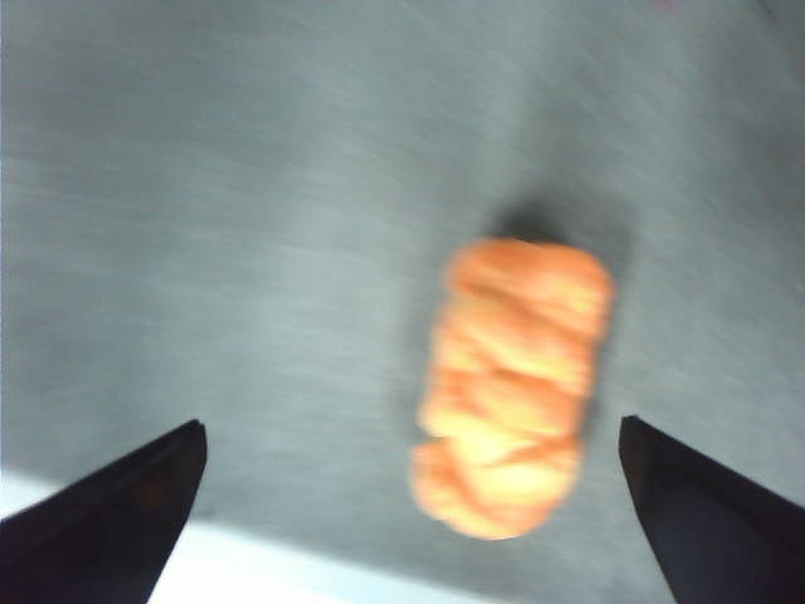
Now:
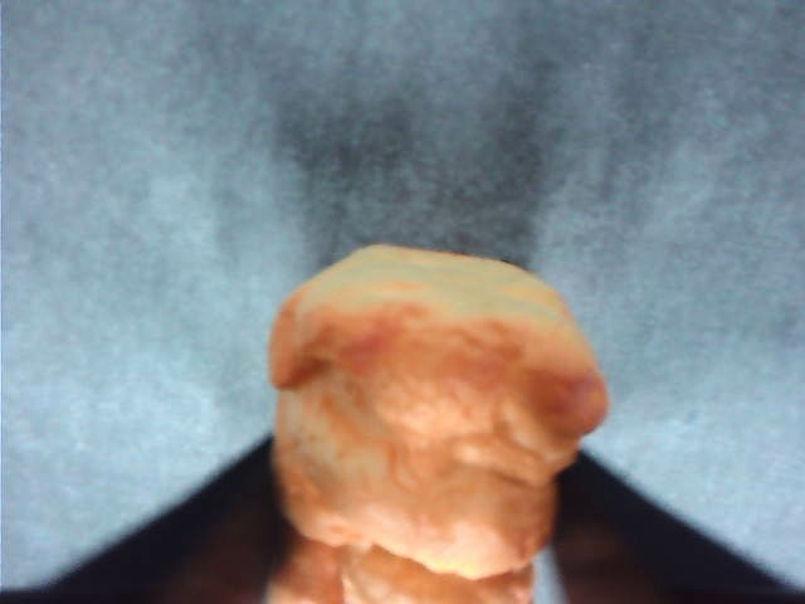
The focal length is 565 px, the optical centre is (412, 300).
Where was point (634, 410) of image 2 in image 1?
[652, 365]
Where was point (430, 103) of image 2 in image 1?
[542, 185]
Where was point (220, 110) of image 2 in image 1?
[443, 185]
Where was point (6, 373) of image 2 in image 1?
[290, 321]
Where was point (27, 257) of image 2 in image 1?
[327, 253]
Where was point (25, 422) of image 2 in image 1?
[288, 355]
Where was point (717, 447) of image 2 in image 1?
[707, 395]
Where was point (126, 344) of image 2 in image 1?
[362, 306]
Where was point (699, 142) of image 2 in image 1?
[673, 207]
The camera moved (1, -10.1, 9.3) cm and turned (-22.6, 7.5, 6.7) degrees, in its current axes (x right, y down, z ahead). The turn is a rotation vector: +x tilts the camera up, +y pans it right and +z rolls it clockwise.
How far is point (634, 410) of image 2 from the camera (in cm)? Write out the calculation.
In image 1: (652, 365)
Lens distortion: small
Corrected for the turn = (652, 365) rotated by (22.6, -7.5, -6.7) degrees = (569, 115)
Disparity in y = 115 - 410 = -295 px
Pixels from centre = 115 - 300 = -185 px
Depth = (focal length · move down - pixels from centre · move ahead) / disparity = (565 · (-10.1) - (-185) · 9.3) / (-295) = (-5706.5 - (-1720.5)) / (-295) = -3986 / (-295) = 13.5 cm
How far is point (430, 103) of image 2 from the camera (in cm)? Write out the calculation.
In image 1: (542, 185)
Lens distortion: small
Corrected for the turn = (542, 185) rotated by (22.6, -7.5, -6.7) degrees = (451, -90)
Disparity in y = -90 - 103 = -193 px
Pixels from centre = -90 - 300 = -390 px
Depth = (focal length · move down - pixels from centre · move ahead) / disparity = (565 · (-10.1) - (-390) · 9.3) / (-193) = (-5706.5 - (-3627)) / (-193) = -2079.5 / (-193) = 10.8 cm
